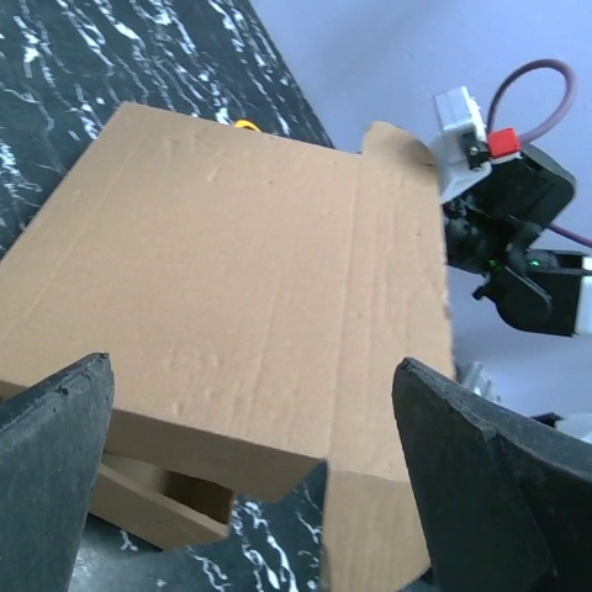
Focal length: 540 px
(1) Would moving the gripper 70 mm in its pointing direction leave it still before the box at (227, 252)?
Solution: yes
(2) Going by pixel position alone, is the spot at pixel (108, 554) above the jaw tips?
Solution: No.
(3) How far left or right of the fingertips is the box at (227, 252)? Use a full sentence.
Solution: The side-to-side move that centers the gripper on the box at (227, 252) is 16 mm to the left.
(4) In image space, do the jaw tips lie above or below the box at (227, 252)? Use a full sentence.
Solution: In the camera image, the jaw tips are below the box at (227, 252).
